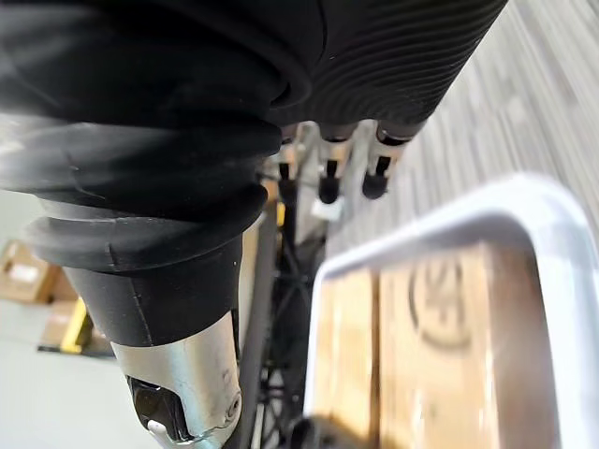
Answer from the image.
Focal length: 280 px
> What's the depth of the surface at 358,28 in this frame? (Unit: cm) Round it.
Around 6 centimetres.
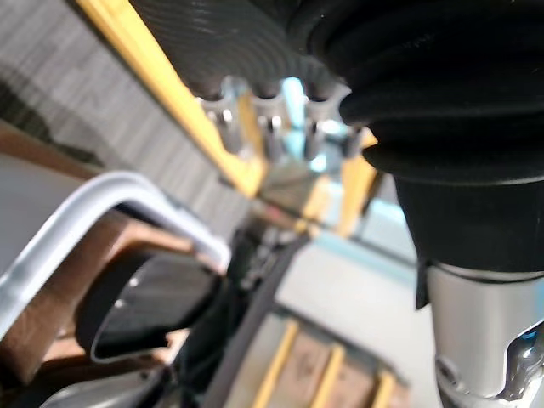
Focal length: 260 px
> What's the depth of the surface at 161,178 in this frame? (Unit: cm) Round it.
Around 102 centimetres.
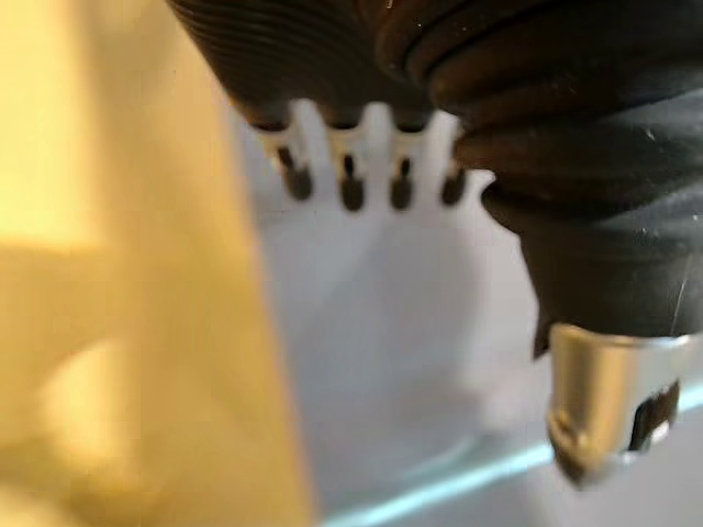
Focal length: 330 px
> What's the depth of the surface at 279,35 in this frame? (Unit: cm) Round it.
Around 8 centimetres.
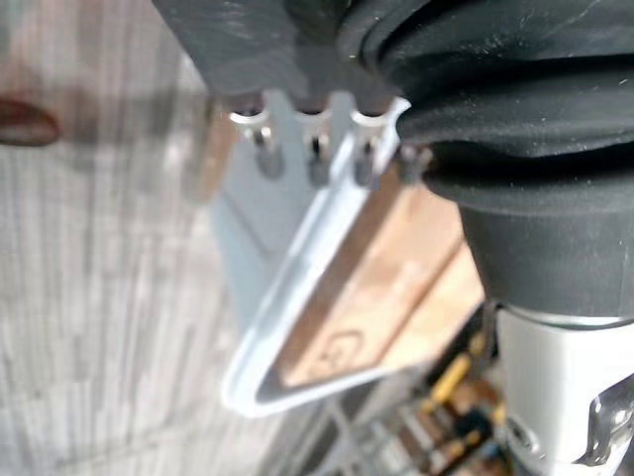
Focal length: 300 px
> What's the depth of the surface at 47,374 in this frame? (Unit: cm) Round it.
Around 76 centimetres.
